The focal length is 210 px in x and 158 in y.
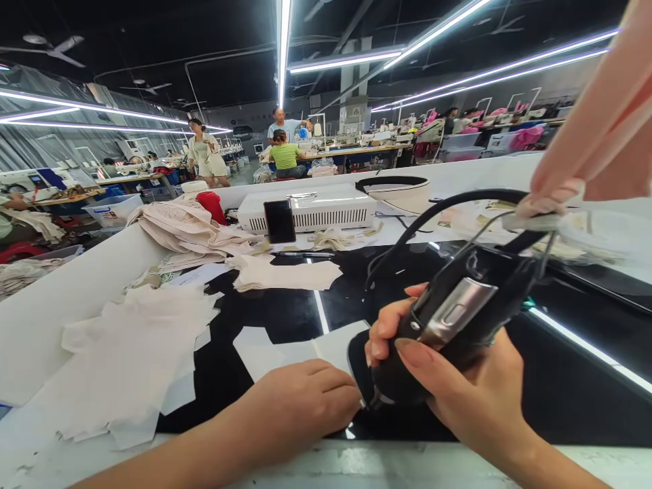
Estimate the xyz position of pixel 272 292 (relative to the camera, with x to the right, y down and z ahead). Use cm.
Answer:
(-10.6, 12.5, 40.6)

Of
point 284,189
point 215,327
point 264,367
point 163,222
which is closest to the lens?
point 264,367

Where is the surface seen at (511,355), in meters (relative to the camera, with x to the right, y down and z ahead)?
(0.106, 0.088, 0.159)

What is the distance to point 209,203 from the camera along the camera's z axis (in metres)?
0.594

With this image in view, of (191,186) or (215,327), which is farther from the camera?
(191,186)

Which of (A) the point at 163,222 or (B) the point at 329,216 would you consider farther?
(B) the point at 329,216

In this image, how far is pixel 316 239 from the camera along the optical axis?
586mm

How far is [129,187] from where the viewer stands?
8.927ft

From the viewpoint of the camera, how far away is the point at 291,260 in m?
0.495

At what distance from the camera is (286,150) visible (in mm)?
2583

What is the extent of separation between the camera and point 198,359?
10.23 inches

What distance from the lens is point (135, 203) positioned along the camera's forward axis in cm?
170.0

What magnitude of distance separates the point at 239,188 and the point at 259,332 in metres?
0.673

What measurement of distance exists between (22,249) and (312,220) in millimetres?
2546

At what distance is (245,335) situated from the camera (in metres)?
0.300

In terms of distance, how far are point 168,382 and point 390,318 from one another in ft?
0.977

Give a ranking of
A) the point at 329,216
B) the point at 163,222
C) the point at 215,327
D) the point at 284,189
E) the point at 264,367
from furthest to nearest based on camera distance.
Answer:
the point at 284,189 → the point at 329,216 → the point at 163,222 → the point at 215,327 → the point at 264,367

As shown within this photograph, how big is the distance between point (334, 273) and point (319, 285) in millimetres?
53

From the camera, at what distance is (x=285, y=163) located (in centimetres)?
261.6

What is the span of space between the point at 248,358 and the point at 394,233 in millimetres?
519

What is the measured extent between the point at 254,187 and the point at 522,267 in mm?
780

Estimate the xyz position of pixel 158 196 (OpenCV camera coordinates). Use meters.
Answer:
(-2.785, -1.090, 2.953)
